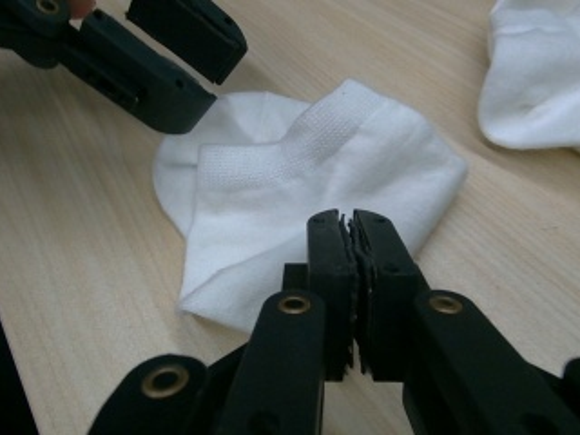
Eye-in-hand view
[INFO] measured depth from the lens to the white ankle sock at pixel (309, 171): 11.9 cm
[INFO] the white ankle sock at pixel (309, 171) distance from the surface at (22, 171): 12.7 cm
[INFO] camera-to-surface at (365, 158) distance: 11.5 cm
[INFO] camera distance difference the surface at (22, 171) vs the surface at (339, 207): 5.4 cm
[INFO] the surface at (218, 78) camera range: 15.5 cm
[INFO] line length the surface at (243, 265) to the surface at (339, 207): 3.2 cm
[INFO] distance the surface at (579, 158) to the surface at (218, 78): 14.0 cm
